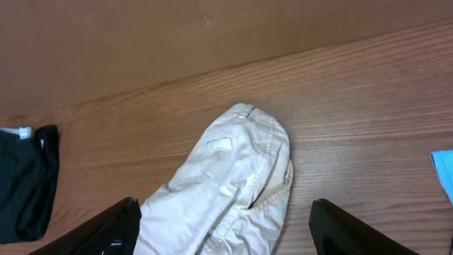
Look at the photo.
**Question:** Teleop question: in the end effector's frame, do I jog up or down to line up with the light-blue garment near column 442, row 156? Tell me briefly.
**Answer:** Move the gripper down.

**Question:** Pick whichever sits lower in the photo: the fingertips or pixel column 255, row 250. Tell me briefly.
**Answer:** Pixel column 255, row 250 is lower in the photo.

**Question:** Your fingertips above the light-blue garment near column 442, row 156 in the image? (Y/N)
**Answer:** N.

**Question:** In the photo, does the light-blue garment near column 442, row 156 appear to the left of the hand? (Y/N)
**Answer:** N

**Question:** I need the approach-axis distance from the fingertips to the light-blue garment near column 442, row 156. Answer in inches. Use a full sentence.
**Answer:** The fingertips would draw level with the light-blue garment near column 442, row 156 after a forward move of 7.2 in.

